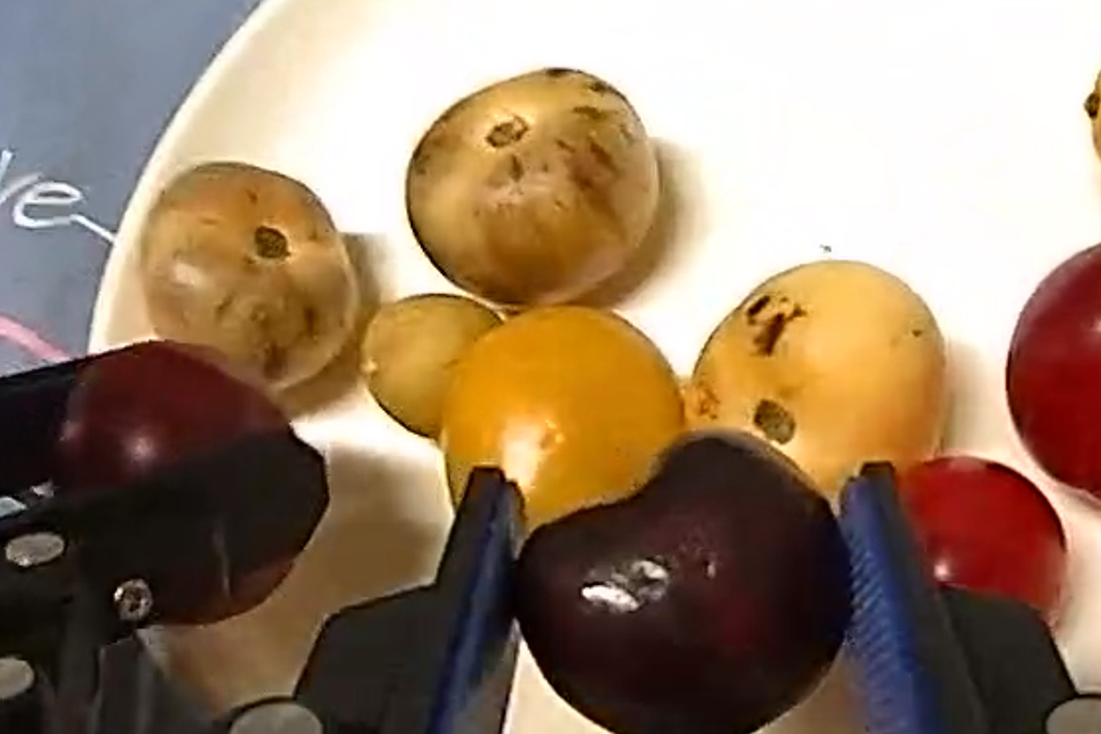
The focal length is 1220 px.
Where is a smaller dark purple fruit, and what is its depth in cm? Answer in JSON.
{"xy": [683, 594], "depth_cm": 10.4}
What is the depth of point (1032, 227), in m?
0.205
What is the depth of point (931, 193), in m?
0.217
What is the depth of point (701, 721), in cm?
10.5
